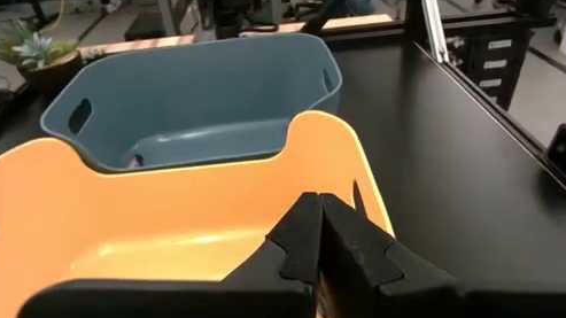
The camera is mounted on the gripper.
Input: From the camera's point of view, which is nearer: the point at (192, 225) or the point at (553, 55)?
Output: The point at (192, 225)
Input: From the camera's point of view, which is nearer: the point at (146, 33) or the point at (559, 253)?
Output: The point at (559, 253)
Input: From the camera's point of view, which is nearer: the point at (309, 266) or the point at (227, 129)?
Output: The point at (309, 266)
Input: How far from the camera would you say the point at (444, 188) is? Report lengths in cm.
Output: 40.9 centimetres
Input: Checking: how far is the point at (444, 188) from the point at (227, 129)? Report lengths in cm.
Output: 31.2 centimetres
